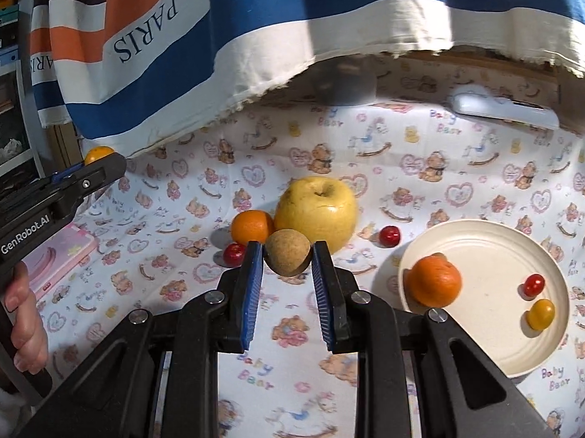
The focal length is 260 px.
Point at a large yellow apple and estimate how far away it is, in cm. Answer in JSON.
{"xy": [316, 212], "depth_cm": 23.8}
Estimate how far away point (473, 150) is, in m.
0.222
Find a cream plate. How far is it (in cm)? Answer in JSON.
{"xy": [495, 247], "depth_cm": 21.3}
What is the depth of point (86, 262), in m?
0.284
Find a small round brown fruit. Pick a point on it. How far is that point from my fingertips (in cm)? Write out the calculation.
Where the fingertips would meet: at (289, 252), depth ≈ 12.9 cm
Small round brown fruit: at (288, 252), depth ≈ 11.4 cm
Forward = object depth - fingertip depth = 11.4 - 12.9 = -1.5 cm
Right of the fingertips ≈ -0.1 cm
Down from the fingertips ≈ -0.4 cm
Distance = √(forward² + right² + down²) = √((-1.5)² + (-0.1)² + (-0.4)²) = 1.6 cm
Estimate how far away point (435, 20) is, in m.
0.154
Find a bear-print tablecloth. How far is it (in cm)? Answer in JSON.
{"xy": [474, 185], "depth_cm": 23.8}
